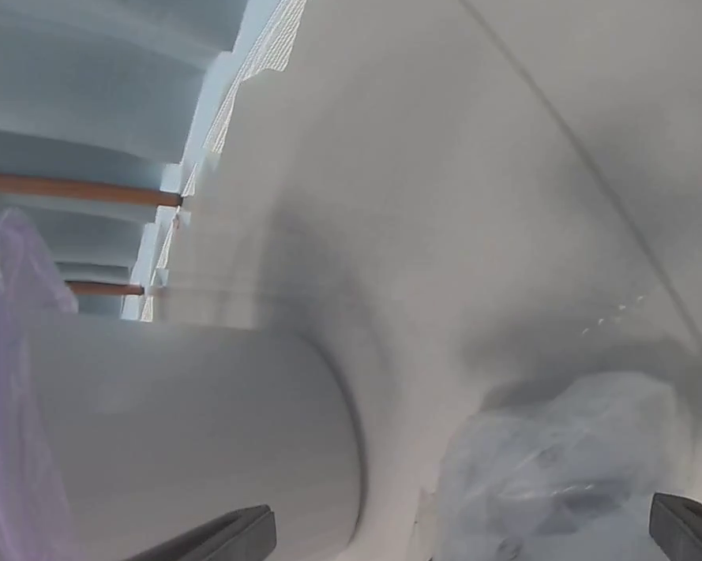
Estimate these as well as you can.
- Work out how far the spot at pixel x=339, y=106 is from the camera's viewpoint.
A. 529 mm
B. 297 mm
- B. 297 mm
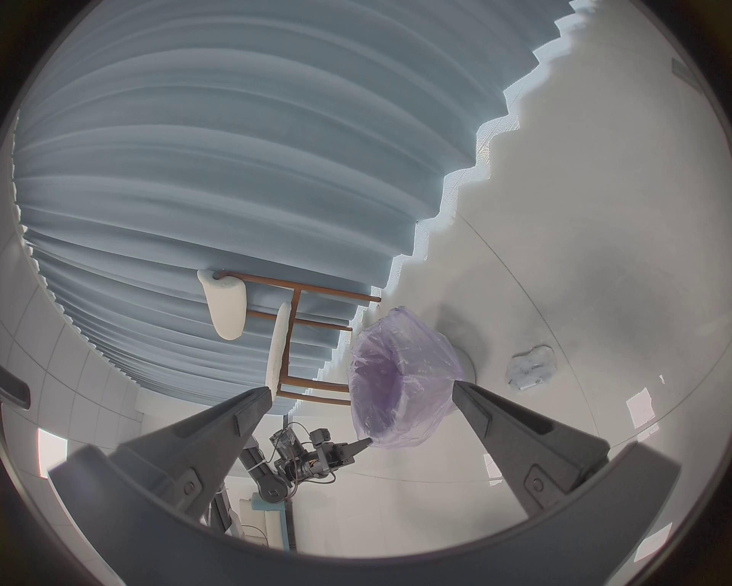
- Work out how far the spot at pixel x=461, y=256 is from the camera's viewpoint.
A. 523 mm
B. 827 mm
C. 331 mm
- A. 523 mm
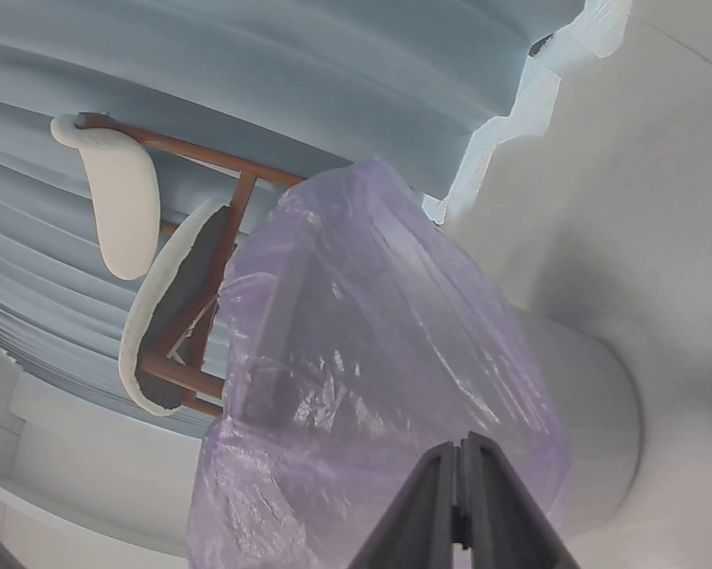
- Work out how far the spot at pixel x=278, y=47 is from the camera's viewpoint.
A. 528 mm
B. 269 mm
- A. 528 mm
